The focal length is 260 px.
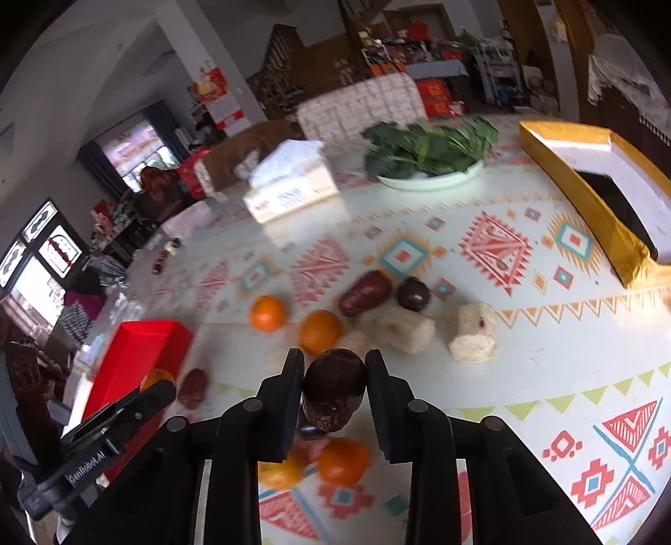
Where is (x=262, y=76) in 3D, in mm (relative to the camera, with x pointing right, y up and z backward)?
(-922, 2842, -2476)

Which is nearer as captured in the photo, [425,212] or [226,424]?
[226,424]

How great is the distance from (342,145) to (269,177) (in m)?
0.27

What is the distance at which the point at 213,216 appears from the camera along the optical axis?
1.929ft

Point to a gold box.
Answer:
(604, 230)

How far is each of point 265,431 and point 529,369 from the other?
0.540 ft

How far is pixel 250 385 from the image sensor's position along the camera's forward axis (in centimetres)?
21.4

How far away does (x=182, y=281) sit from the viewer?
42.0cm

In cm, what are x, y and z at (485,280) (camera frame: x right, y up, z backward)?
(12.8, 0.7, -18.7)

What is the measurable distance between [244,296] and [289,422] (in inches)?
9.78

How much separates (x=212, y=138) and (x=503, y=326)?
314.1cm

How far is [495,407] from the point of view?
0.415 ft

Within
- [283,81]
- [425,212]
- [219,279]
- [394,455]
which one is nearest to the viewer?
[394,455]

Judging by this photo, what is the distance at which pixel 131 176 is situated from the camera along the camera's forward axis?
13.567ft

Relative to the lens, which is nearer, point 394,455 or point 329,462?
point 394,455

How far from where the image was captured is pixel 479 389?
0.14 m

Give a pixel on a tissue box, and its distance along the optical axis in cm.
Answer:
[294, 185], 36.1 cm

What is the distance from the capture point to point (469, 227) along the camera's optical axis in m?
0.23

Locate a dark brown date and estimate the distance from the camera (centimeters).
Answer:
(334,394), 10.1 centimeters

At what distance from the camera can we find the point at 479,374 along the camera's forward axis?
145 millimetres
